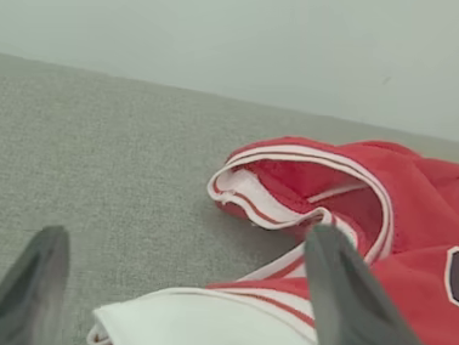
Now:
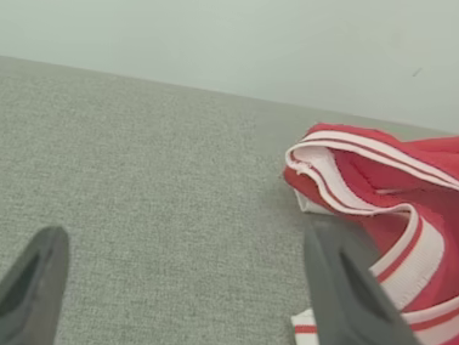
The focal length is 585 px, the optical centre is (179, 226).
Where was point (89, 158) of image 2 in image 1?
[51, 159]
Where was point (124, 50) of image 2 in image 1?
[98, 44]
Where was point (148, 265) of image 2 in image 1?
[105, 273]
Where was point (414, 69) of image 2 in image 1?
[390, 71]
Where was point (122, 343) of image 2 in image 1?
out of view
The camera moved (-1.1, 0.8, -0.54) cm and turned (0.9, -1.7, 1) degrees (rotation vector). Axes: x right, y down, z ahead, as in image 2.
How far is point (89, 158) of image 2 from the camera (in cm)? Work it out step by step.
Same point in image 1: (51, 159)
Lens distortion: small
Corrected for the turn = (51, 159) rotated by (-0.9, 1.7, -1) degrees = (68, 171)
Shift in x = 68 − 89 = -21 px
Pixels from centre = 68 − 179 = -111 px
Depth = (focal length × move right − pixels from centre × move ahead) / shift = (585 × (-1.1) − (-111) × (-0.54)) / (-21) = (-643.5 − 59.94) / (-21) = -703.44 / (-21) = 33.5 cm
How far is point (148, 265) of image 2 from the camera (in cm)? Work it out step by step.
Same point in image 1: (105, 273)
Lens distortion: small
Corrected for the turn = (105, 273) rotated by (-0.9, 1.7, -1) degrees = (123, 283)
Shift in x = 123 − 148 = -25 px
Pixels from centre = 123 − 179 = -56 px
Depth = (focal length × move right − pixels from centre × move ahead) / shift = (585 × (-1.1) − (-56) × (-0.54)) / (-25) = (-643.5 − 30.24) / (-25) = -673.74 / (-25) = 26.9 cm
